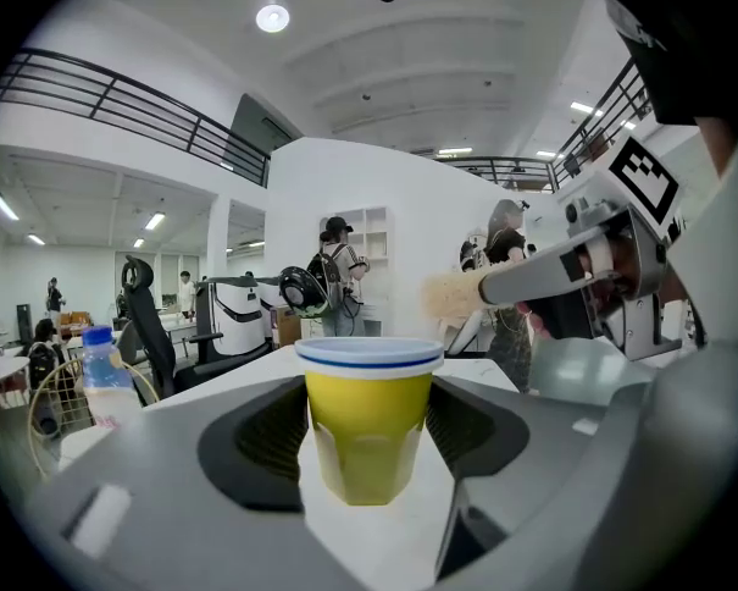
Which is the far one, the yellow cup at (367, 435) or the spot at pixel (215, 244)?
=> The spot at pixel (215, 244) is further away.
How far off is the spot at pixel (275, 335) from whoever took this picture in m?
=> Close to 2.1m.
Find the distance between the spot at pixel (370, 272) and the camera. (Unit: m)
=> Roughly 2.3m.
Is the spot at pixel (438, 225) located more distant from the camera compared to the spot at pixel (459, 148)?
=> No.
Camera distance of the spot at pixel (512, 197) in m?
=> About 1.8m.
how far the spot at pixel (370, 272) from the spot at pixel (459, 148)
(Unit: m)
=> Close to 7.0m.
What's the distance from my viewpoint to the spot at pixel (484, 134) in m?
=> The spot at pixel (484, 134) sits about 4.5m away.
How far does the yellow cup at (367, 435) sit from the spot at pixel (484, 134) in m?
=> They're about 8.2m apart.
